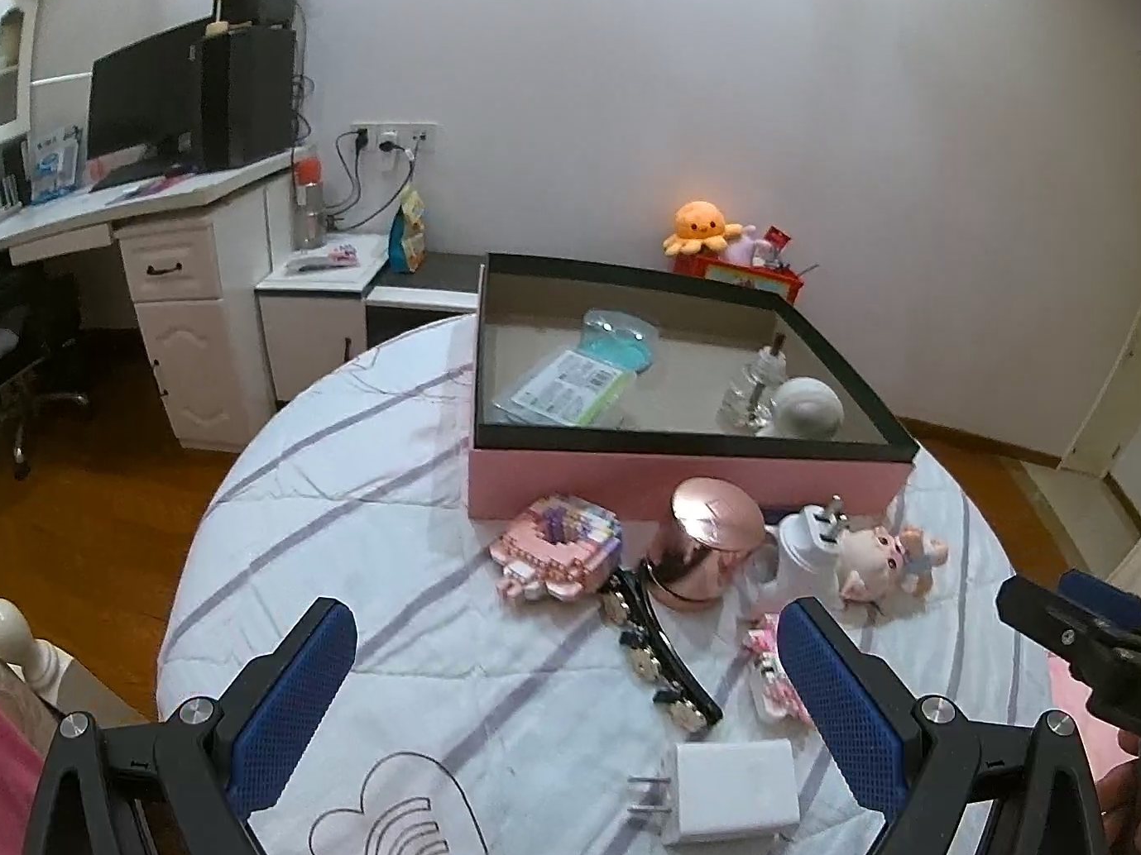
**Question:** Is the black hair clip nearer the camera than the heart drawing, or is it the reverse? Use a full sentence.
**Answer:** Checking the black hair clip against the heart drawing, the one with less depth is the heart drawing.

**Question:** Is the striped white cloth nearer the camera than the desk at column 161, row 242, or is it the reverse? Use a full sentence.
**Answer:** Checking the striped white cloth against the desk, the one with less depth is the striped white cloth.

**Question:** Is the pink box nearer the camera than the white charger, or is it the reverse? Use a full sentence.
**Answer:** Checking the pink box against the white charger, the one with less depth is the white charger.

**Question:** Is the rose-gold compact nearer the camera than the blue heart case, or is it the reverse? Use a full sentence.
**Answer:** Checking the rose-gold compact against the blue heart case, the one with less depth is the rose-gold compact.

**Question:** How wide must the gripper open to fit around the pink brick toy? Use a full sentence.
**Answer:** The true width of the pink brick toy is 6.3cm.

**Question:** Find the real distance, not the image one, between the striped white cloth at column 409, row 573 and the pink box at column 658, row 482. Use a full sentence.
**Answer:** In the real scene, the striped white cloth and the pink box are separated by 13.0cm, point to point.

